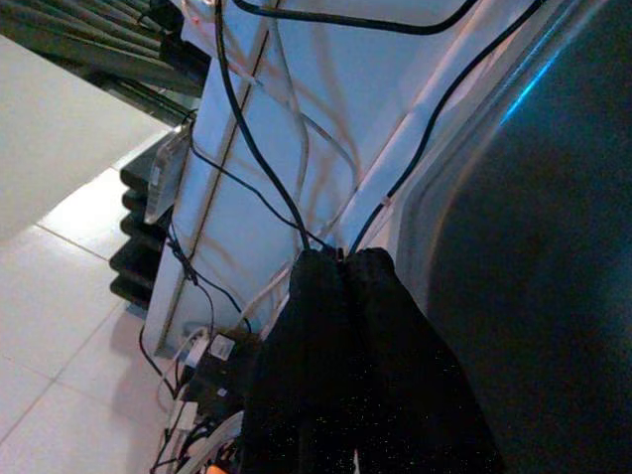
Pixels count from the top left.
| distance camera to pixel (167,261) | 0.629 metres |
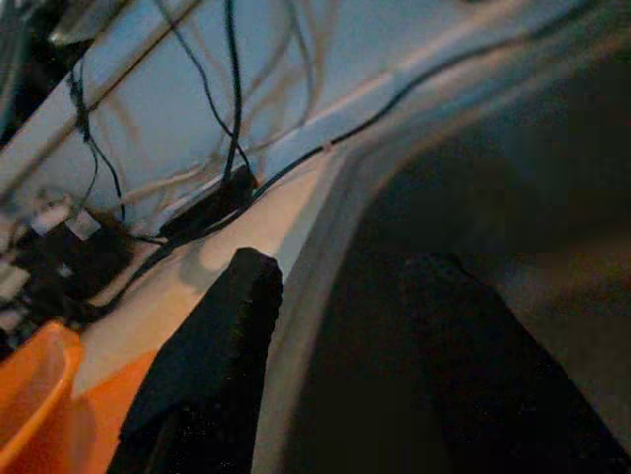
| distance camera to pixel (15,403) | 0.214 metres |
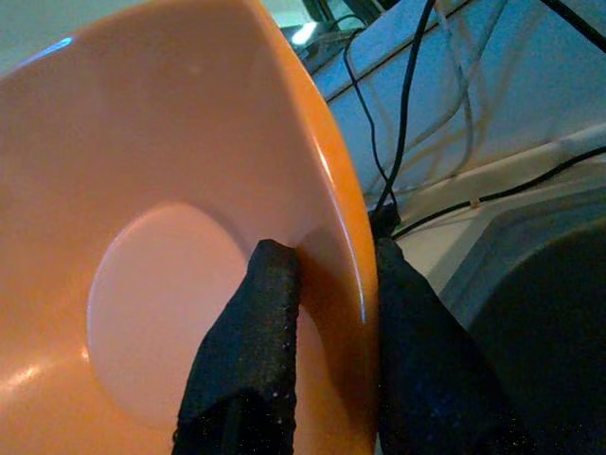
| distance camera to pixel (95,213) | 0.174 metres |
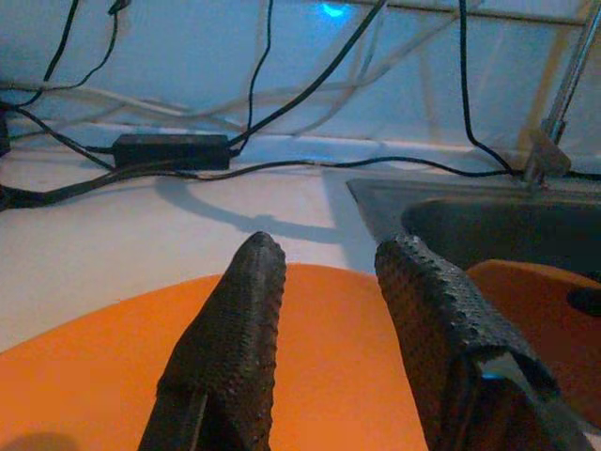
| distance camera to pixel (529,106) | 0.520 metres |
